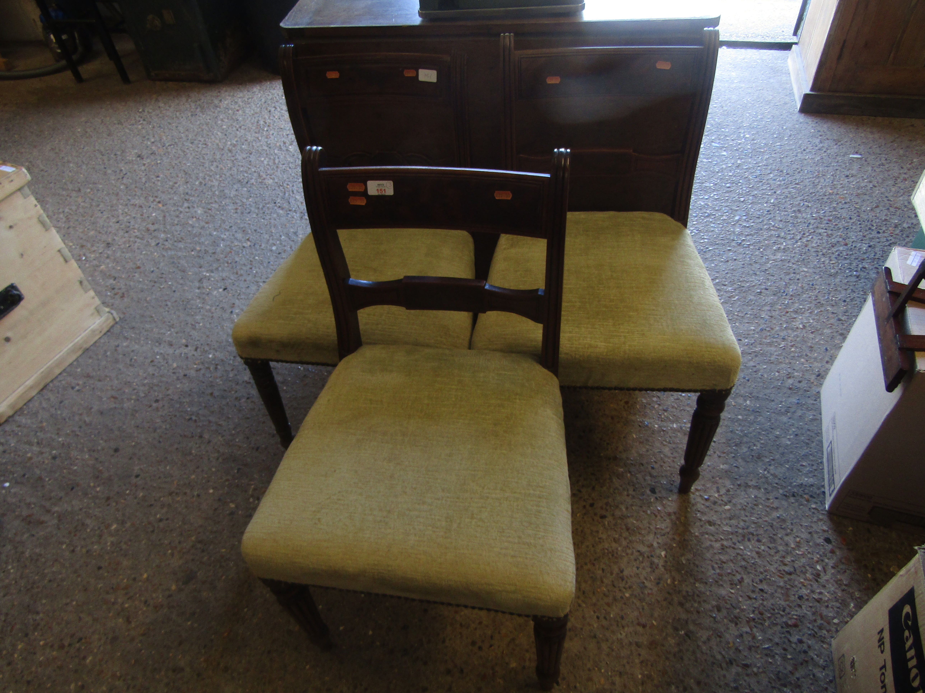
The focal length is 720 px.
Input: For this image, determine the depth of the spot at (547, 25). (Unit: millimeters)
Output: 1632 mm
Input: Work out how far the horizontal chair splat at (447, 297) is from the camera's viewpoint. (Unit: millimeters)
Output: 1252 mm
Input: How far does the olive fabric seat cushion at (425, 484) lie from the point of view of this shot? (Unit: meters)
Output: 1.152 m
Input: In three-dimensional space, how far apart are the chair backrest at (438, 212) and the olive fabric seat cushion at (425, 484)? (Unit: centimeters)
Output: 44.3 cm
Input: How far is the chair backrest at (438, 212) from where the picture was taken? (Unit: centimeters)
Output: 118.9 cm
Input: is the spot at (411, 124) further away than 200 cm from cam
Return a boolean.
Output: false
